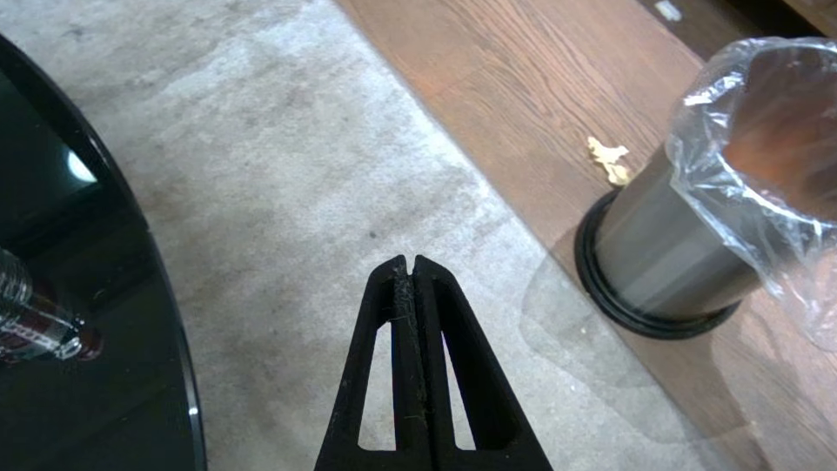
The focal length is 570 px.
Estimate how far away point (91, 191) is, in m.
0.33
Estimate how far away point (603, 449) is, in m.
0.71
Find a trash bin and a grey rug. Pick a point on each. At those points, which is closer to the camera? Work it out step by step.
Trash bin: at (768, 203), depth ≈ 47.0 cm
Grey rug: at (301, 177), depth ≈ 84.5 cm
Depths: 47.0 < 84.5
Closer to the camera: trash bin
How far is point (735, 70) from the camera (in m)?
0.51
